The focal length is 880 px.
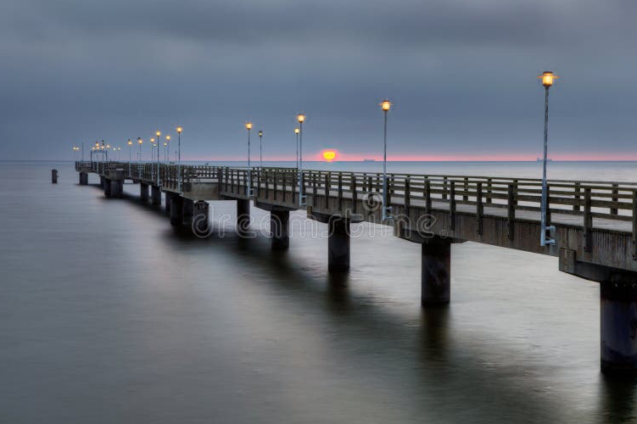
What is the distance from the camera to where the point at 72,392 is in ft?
71.3

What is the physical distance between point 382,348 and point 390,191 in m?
7.62

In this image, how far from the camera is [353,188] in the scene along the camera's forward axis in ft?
115

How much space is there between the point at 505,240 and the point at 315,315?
9772mm

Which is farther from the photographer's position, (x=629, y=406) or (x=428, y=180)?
(x=428, y=180)

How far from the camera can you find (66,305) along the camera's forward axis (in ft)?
111

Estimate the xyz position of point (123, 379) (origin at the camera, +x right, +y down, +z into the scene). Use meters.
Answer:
(-5.05, 4.34, 22.81)

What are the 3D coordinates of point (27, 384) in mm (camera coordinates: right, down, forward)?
(-7447, 4419, 22547)

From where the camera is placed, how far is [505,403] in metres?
20.6

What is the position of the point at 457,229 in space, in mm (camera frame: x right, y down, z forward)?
(4195, 525, 26555)

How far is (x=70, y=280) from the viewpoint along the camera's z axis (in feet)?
133

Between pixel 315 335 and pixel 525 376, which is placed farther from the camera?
pixel 315 335

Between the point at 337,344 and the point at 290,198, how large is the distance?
16.6 m

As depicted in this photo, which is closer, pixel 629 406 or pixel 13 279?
pixel 629 406

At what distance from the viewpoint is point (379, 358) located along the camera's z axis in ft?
82.4

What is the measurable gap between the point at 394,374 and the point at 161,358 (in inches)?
266

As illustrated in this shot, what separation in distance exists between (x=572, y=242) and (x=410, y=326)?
9.23 meters

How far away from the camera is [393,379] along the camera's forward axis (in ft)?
75.0

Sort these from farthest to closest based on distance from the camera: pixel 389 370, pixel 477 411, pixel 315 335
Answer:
pixel 315 335, pixel 389 370, pixel 477 411

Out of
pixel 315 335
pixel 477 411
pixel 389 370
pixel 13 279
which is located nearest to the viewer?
pixel 477 411

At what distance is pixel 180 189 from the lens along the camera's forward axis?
66.9 m

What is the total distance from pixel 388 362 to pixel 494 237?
4.56 metres

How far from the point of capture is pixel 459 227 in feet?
86.8
